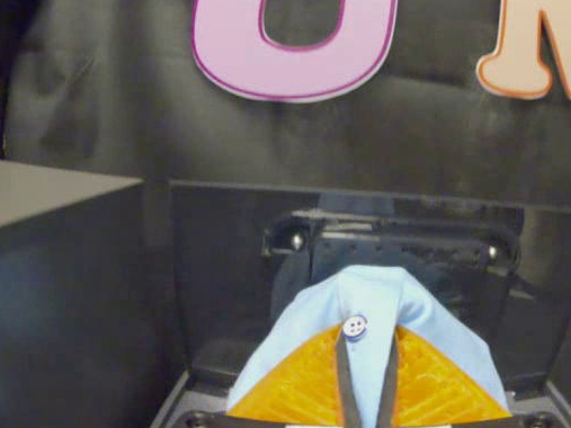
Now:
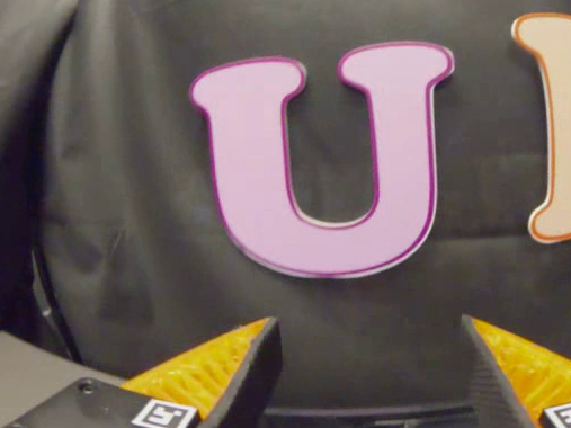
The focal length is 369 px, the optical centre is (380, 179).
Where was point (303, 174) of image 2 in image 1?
[277, 5]
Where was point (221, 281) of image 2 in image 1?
[173, 102]
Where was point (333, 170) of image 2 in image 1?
[305, 5]
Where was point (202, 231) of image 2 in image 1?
[168, 54]
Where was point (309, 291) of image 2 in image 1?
[257, 116]
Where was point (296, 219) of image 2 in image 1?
[261, 40]
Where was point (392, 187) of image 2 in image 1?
[354, 19]
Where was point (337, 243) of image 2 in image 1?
[293, 66]
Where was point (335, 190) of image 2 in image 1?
[301, 22]
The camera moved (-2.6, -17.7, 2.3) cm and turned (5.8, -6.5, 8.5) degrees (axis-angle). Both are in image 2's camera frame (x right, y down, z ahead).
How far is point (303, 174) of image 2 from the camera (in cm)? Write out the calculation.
Match in image 1: (277, 5)
Lens distortion: too large to triangulate
Estimated depth ≈ 40.9 cm
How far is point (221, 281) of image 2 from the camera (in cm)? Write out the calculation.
Match in image 1: (173, 102)
Lens distortion: too large to triangulate
Estimated depth ≈ 42.8 cm
